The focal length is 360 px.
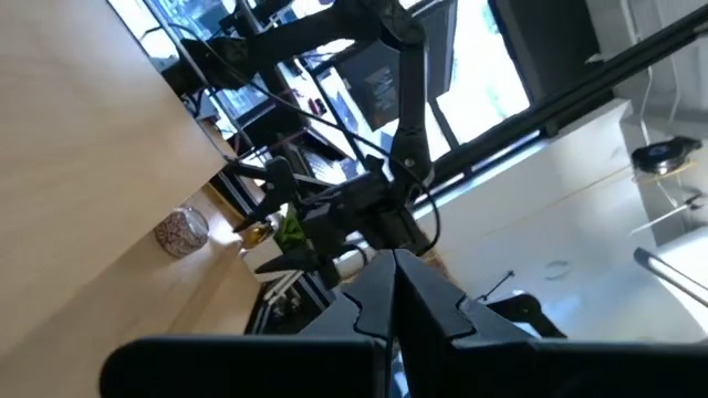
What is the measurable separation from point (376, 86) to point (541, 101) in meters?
0.640

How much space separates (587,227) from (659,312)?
83.2 cm

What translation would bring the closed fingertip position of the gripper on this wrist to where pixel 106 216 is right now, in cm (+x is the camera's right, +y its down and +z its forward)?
(-15.2, -1.1, 9.1)

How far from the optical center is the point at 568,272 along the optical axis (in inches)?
123.09

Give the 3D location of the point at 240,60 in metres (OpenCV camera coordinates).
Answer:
(-0.189, -0.230, 0.576)

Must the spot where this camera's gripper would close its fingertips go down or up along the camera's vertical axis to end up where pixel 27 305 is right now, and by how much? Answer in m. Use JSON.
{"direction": "down", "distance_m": 0.024}

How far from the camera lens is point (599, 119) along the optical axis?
10.831 ft

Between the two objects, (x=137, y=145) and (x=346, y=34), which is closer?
(x=137, y=145)

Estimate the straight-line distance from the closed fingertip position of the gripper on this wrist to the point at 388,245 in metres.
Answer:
0.372

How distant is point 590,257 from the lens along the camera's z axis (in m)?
3.097

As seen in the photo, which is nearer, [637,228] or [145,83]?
[145,83]

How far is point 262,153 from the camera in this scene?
3.193 feet

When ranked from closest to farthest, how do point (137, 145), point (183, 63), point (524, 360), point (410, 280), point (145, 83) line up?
1. point (524, 360)
2. point (410, 280)
3. point (137, 145)
4. point (145, 83)
5. point (183, 63)

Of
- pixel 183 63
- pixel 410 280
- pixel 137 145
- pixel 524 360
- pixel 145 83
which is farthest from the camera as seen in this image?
pixel 183 63

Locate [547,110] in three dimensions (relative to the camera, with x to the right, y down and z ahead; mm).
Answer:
(329, -161, 617)

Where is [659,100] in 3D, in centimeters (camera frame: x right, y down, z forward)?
(251.7, -85.4, 294.7)

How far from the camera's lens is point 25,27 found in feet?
0.719

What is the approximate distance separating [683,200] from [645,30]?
1.485 meters

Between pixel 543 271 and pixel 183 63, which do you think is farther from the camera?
pixel 543 271

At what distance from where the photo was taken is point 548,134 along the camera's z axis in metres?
3.471

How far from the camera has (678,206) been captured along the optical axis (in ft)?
9.987

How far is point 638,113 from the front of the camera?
3.184m

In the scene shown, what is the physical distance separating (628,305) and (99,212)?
146.93 inches

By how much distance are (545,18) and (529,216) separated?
1.711 metres

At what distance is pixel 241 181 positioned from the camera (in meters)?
0.705

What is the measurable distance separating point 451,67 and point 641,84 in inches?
111.14

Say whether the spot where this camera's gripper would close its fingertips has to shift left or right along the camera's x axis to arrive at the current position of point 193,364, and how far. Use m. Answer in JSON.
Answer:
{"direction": "left", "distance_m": 0.026}
